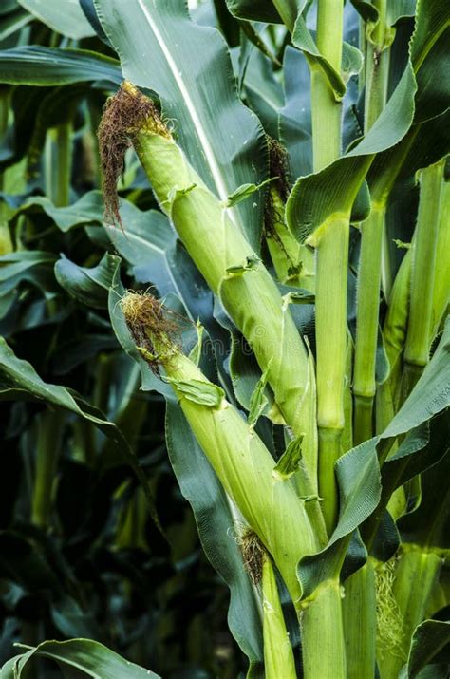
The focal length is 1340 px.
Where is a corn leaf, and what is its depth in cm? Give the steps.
Pixel: (348, 167)
Opposite edges: (293, 234), (415, 85)
Size in pixels = √((415 − 293)² + (234 − 85)²) = 193 px
True size ≈ 12.9 cm
Depth = focal length × true size ÷ size in pixels = 1340 × 12.9 ÷ 193 = 89.6 cm
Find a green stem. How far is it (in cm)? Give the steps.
Pixel: (329, 356)
Opposite edges: (329, 530), (335, 219)
Size in pixels = √((335 − 329)² + (530 − 219)²) = 311 px
True size ≈ 21.6 cm
Depth = focal length × true size ÷ size in pixels = 1340 × 21.6 ÷ 311 = 93.1 cm
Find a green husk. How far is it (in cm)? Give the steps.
Pixel: (215, 254)
Opposite edges: (116, 97), (312, 476)
Size in pixels = √((312 − 116)² + (476 − 97)²) = 427 px
True size ≈ 29.1 cm
Depth = focal length × true size ÷ size in pixels = 1340 × 29.1 ÷ 427 = 91.3 cm
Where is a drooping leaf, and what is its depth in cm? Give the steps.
Pixel: (323, 63)
Opposite edges: (294, 28), (349, 76)
Size in pixels = √((349 − 294)² + (76 − 28)²) = 73 px
True size ≈ 4.9 cm
Depth = focal length × true size ÷ size in pixels = 1340 × 4.9 ÷ 73 = 89.9 cm
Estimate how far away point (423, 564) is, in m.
1.04
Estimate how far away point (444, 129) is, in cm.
96.3
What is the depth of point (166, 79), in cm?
102.2
